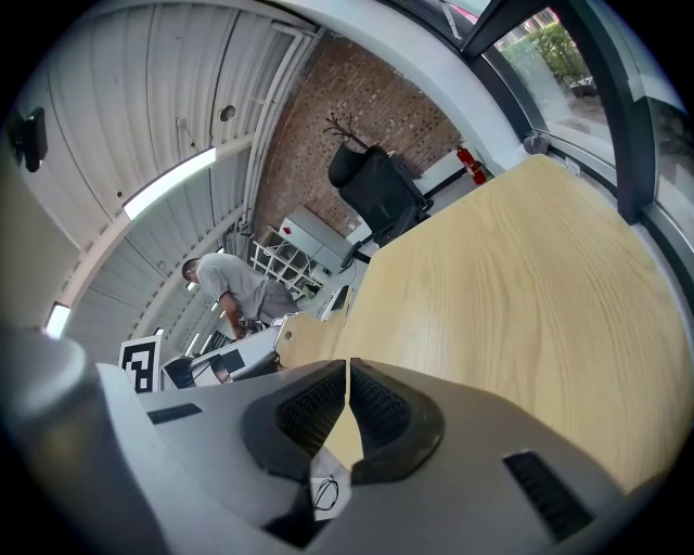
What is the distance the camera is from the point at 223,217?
126.11 inches

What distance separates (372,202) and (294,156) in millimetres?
2372

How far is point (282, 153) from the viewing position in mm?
2387

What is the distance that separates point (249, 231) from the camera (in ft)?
13.30

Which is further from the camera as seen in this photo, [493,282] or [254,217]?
[254,217]

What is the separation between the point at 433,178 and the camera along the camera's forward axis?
1.98 m

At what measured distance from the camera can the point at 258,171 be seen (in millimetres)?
2585

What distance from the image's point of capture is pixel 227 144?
1732 millimetres

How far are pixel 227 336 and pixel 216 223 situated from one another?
10.857 feet

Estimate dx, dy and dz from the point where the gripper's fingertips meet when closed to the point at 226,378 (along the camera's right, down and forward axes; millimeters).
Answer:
(-103, 39, 8)

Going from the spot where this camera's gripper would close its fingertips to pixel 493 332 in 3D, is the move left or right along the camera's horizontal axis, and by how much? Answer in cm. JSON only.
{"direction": "right", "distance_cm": 19.1}

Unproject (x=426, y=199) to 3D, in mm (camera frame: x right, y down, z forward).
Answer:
(1175, -1154, 2177)

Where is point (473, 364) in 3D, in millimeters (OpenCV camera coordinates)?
(156, 109, 160)

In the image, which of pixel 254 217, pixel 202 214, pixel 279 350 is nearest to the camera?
pixel 279 350

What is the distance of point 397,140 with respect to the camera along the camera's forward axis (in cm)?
178.1

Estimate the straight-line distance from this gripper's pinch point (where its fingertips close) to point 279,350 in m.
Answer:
0.08

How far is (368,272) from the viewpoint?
591 mm

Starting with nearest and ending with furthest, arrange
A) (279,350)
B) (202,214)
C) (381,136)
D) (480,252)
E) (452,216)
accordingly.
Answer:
1. (279,350)
2. (480,252)
3. (452,216)
4. (381,136)
5. (202,214)

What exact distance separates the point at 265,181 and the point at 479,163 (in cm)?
366.8

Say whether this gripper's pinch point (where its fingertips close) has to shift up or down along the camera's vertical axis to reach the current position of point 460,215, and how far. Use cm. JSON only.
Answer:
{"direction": "up", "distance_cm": 20.3}

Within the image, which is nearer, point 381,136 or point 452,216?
point 452,216

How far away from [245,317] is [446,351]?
4.155 feet

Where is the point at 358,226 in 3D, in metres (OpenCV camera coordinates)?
(0.212, -1.024, 3.177)

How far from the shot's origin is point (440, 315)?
24.5 centimetres

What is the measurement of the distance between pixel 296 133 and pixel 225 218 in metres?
2.56

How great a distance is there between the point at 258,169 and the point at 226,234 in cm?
221.5

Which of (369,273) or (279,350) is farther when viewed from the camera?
(369,273)
